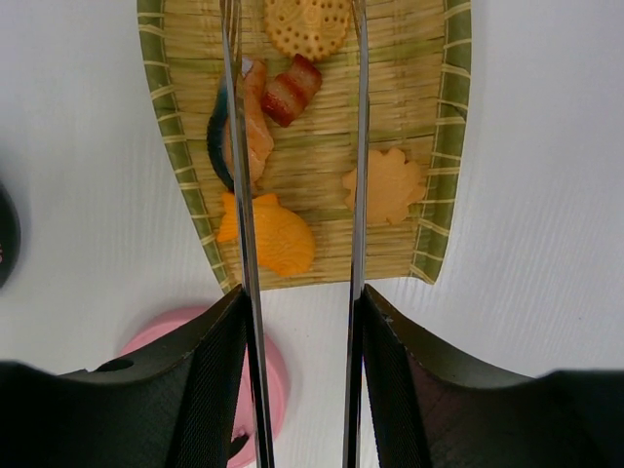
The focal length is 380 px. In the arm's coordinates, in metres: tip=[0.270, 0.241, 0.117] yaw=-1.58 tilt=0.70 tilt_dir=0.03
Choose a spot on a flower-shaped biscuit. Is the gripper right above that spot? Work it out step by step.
Flower-shaped biscuit: at (395, 189)
Where the gripper would land: (307, 254)
Offset right in the image ~ 0.048 m
Offset up in the image ~ 0.035 m
Image right, in the arm's axes = (cos(yaw), sin(yaw)) = (cos(-1.58), sin(-1.58)) = (-0.009, -1.000)
Image up, in the arm's axes = (-sin(yaw), cos(yaw)) = (1.000, -0.009)
Move = offset right * image right + offset up * image up = 0.048 * (-0.009, -1.000) + 0.035 * (1.000, -0.009) = (0.035, -0.048) m
Target = tip + move = (0.270, 0.241) + (0.035, -0.048) = (0.305, 0.193) m
Distance to move = sqrt(0.035**2 + (-0.048)**2) = 0.059 m
Lined up (within 0.02 m)? 0.059 >= 0.02, so no
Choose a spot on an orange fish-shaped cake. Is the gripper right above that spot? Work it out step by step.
Orange fish-shaped cake: at (285, 239)
Where the gripper would land: (307, 254)
Offset right in the image ~ -0.012 m
Offset up in the image ~ 0.008 m
Image right, in the arm's axes = (cos(yaw), sin(yaw)) = (cos(-1.58), sin(-1.58)) = (-0.009, -1.000)
Image up, in the arm's axes = (-sin(yaw), cos(yaw)) = (1.000, -0.009)
Move = offset right * image right + offset up * image up = -0.012 * (-0.009, -1.000) + 0.008 * (1.000, -0.009) = (0.008, 0.012) m
Target = tip + move = (0.270, 0.241) + (0.008, 0.012) = (0.278, 0.253) m
Distance to move = sqrt(0.008**2 + 0.012**2) = 0.014 m
Lined up (within 0.02 m)? 0.014 < 0.02, so yes
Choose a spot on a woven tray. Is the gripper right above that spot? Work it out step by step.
Woven tray: at (419, 39)
Where the gripper would land: (307, 254)
Offset right in the image ~ 0.059 m
Offset up in the image ~ 0.116 m
Image right, in the arm's axes = (cos(yaw), sin(yaw)) = (cos(-1.58), sin(-1.58)) = (-0.009, -1.000)
Image up, in the arm's axes = (-sin(yaw), cos(yaw)) = (1.000, -0.009)
Move = offset right * image right + offset up * image up = 0.059 * (-0.009, -1.000) + 0.116 * (1.000, -0.009) = (0.115, -0.060) m
Target = tip + move = (0.270, 0.241) + (0.115, -0.060) = (0.385, 0.181) m
Distance to move = sqrt(0.115**2 + (-0.060)**2) = 0.130 m
Lined up (within 0.02 m)? 0.130 >= 0.02, so no
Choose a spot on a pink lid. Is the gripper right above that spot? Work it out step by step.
Pink lid: at (170, 321)
Where the gripper would land: (307, 254)
Offset right in the image ~ -0.091 m
Offset up in the image ~ -0.053 m
Image right, in the arm's axes = (cos(yaw), sin(yaw)) = (cos(-1.58), sin(-1.58)) = (-0.009, -1.000)
Image up, in the arm's axes = (-sin(yaw), cos(yaw)) = (1.000, -0.009)
Move = offset right * image right + offset up * image up = -0.091 * (-0.009, -1.000) + (-0.053) * (1.000, -0.009) = (-0.052, 0.091) m
Target = tip + move = (0.270, 0.241) + (-0.052, 0.091) = (0.218, 0.332) m
Distance to move = sqrt((-0.052)**2 + 0.091**2) = 0.105 m
Lined up (within 0.02 m)? 0.105 >= 0.02, so no
